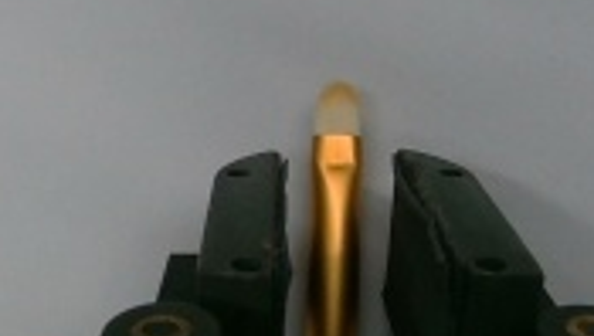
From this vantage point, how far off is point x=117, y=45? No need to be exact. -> 12 centimetres
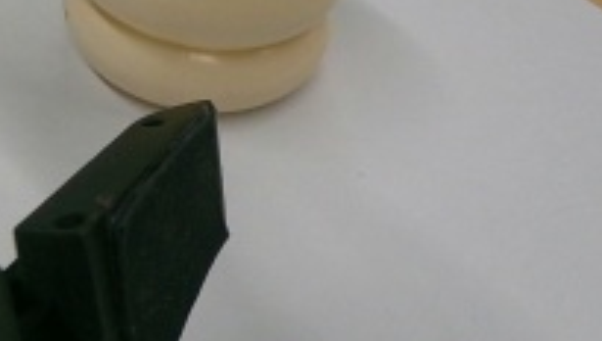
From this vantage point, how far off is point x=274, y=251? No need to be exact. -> 22 centimetres
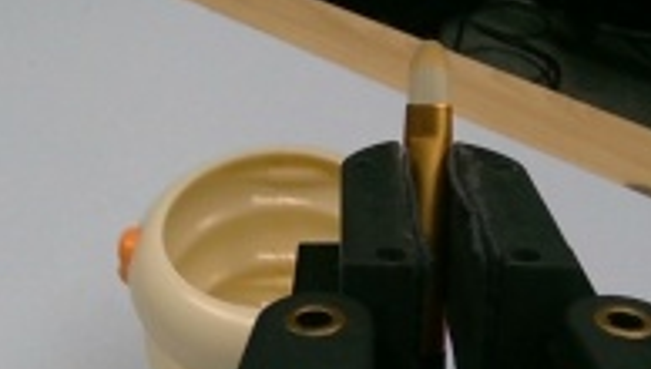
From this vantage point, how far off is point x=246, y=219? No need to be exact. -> 30 centimetres
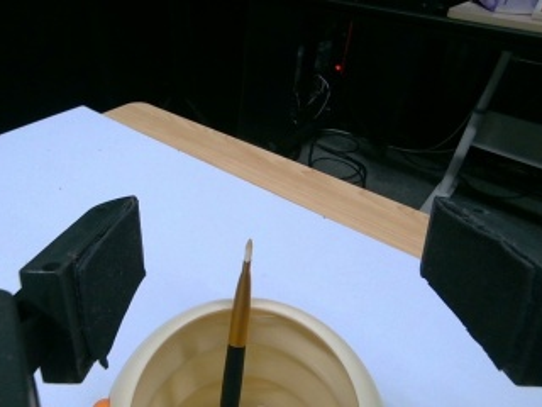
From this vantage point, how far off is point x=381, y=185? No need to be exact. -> 165 centimetres
